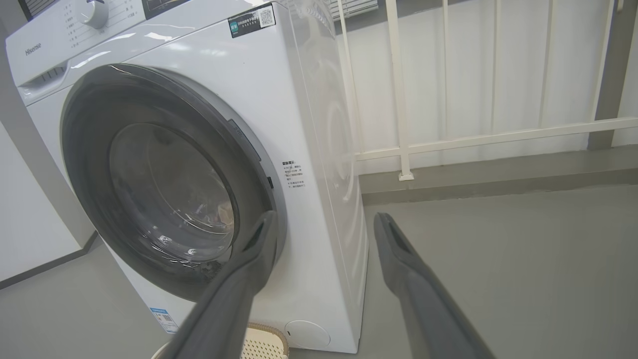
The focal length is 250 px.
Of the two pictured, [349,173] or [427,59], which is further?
[427,59]

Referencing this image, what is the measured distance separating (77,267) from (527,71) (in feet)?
7.421

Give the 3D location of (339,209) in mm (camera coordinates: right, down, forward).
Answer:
(47, 61, 491)

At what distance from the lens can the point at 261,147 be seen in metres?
0.370

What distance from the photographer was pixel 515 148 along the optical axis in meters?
1.030

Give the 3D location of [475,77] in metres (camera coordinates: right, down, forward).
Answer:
(0.623, -0.398, 0.925)

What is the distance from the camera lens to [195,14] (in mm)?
328

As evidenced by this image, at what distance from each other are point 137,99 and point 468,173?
44.95 inches

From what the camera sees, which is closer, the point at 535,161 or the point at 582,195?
the point at 582,195

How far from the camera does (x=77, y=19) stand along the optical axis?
372 mm

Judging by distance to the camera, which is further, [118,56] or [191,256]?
[191,256]

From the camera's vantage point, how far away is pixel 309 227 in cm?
40.9

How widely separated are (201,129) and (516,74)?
3.684ft

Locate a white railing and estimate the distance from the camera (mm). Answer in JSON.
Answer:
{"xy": [400, 101], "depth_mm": 981}

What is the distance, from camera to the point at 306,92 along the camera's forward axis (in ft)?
1.210

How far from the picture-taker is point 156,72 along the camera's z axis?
1.069 ft

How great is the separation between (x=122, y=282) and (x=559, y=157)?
6.319 feet

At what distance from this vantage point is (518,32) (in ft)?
2.740
